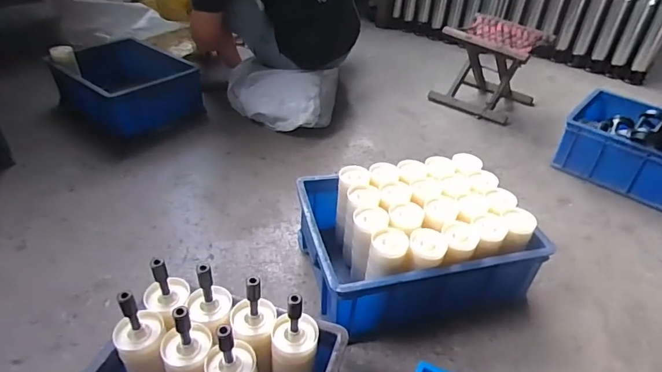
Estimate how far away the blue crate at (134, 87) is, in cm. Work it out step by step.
Endpoints: (61, 104), (199, 70)
Physical size ~ 43.5 cm
Size in the image = sqrt((199 - 61)**2 + (104 - 70)**2) = 142 px
Focal length ~ 440 px
Depth = focal length * physical size / size in the image = 440 * 43.5 / 142 = 134.8 cm
